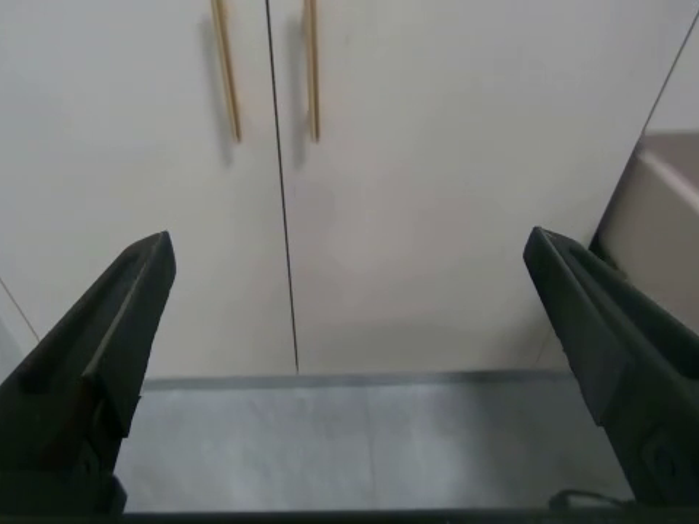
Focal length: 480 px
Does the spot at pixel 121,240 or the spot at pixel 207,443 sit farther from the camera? The spot at pixel 207,443.
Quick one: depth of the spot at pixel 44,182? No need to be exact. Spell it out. Fifty-three centimetres.
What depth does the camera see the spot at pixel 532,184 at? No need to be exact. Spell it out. Sixty centimetres.
